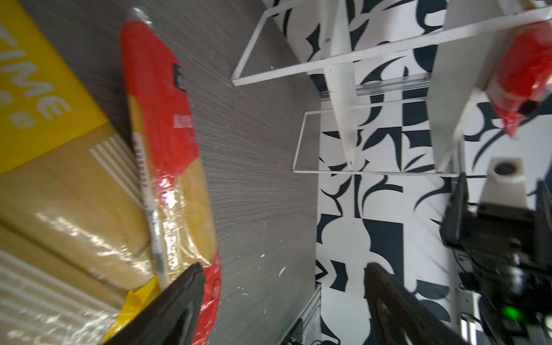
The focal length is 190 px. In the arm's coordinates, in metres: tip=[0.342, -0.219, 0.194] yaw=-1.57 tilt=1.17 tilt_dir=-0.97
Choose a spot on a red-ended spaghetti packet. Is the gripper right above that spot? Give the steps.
Red-ended spaghetti packet: at (177, 204)
Spot straight below the gripper: (117, 237)
Offset right in the picture ≈ 0.033 m
Offset up in the picture ≈ 0.023 m
Picture right, in the arm's axes = (cos(yaw), sin(yaw)) = (cos(-1.57), sin(-1.57)) = (0.001, -1.000)
Picture up, in the arm's axes = (-sin(yaw), cos(yaw)) = (1.000, 0.001)
Move = offset right × picture right + offset up × picture up = 0.033 × (0.001, -1.000) + 0.023 × (1.000, 0.001) = (0.023, -0.033) m
Goal = tip + move = (0.342, -0.219) + (0.023, -0.033) = (0.365, -0.252) m
Length of the move = √(0.023² + (-0.033)²) = 0.040 m
Lined up (within 0.02 m)? 0.040 ≥ 0.02, so no
